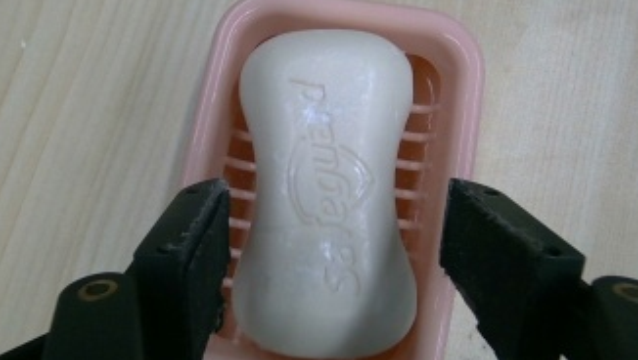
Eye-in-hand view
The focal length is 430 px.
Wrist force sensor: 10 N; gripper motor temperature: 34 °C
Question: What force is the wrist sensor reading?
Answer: 10 N

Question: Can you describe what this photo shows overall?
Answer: A white bar of soap stamped with the word Safeguard rests in a pink slatted dish on a pale, wood-grained surface. Two dark gripper fingers reach in from the lower left and lower right, one on each side of the soap.

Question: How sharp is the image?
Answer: Slightly soft, but clear enough

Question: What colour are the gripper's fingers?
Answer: The gripper's fingers are black.

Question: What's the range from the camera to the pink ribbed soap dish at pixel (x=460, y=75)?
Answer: 5.1 in

